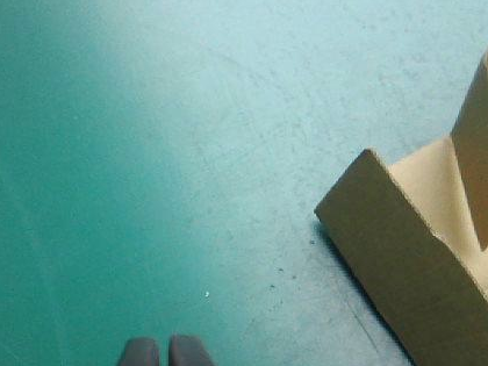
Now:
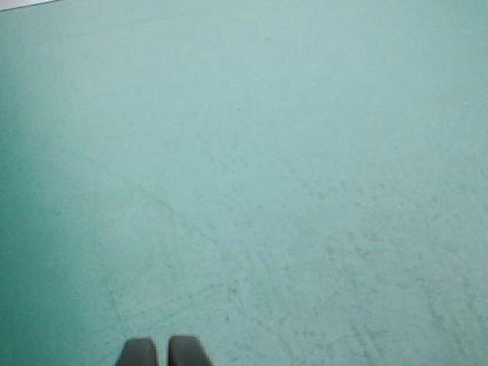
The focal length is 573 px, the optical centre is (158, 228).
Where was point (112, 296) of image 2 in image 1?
[197, 145]
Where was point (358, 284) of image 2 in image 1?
[406, 103]
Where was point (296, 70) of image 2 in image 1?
out of view
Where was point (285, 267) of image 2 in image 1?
[341, 99]
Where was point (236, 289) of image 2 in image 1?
[299, 124]
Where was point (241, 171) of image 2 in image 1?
[297, 16]
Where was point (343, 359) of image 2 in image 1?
[392, 168]
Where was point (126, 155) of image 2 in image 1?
[193, 20]
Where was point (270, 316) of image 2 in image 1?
[329, 142]
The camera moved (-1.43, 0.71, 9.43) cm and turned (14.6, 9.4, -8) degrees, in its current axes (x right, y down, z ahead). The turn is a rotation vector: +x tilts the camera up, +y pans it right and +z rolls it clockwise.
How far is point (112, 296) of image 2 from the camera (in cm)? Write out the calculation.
Match in image 1: (197, 145)
Lens distortion: small
Without the rotation = (197, 145) rotated by (-14.6, -9.4, 8) degrees = (104, 291)
Parallax in x = 104 - 112 = -8 px, too small to triangulate
Estimated depth: about 37.2 cm
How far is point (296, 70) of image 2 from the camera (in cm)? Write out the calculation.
Match in image 1: out of view, so can't triangulate
Estimated depth: about 48.7 cm
